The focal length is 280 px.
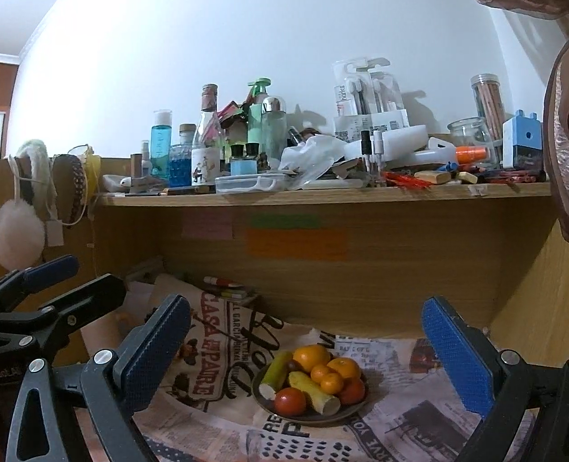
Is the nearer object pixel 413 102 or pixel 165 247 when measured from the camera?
pixel 413 102

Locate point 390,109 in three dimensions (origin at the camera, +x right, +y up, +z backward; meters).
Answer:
(0.177, 0.207, -0.414)

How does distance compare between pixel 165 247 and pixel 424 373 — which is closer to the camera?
pixel 424 373

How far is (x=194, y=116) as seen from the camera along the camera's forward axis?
1.998 ft

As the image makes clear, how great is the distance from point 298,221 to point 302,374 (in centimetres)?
29.1

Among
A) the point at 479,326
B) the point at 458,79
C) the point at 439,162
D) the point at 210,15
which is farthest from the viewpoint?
the point at 210,15

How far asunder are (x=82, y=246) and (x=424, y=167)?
60.6cm

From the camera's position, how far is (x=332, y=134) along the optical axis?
1.678 feet

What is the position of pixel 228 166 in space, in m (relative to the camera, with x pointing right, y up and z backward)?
(-0.086, 0.098, -0.408)

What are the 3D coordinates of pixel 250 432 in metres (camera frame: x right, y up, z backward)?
(-0.056, -0.299, -0.332)

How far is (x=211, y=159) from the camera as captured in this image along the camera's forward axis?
0.387 metres

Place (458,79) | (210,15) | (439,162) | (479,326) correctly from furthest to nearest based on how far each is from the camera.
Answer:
(210,15), (479,326), (458,79), (439,162)

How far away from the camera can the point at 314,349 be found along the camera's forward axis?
0.467 meters

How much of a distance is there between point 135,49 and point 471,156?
37.24 inches

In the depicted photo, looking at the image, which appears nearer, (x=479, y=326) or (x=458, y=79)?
(x=458, y=79)

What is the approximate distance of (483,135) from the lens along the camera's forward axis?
30.2 cm

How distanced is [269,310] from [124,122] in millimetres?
690

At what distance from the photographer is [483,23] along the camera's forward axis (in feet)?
1.123

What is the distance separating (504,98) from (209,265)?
74.3cm

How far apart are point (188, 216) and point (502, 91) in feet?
2.443

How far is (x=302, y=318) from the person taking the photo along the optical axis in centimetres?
58.1

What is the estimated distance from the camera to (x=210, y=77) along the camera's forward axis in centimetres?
57.9

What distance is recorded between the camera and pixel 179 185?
0.416m
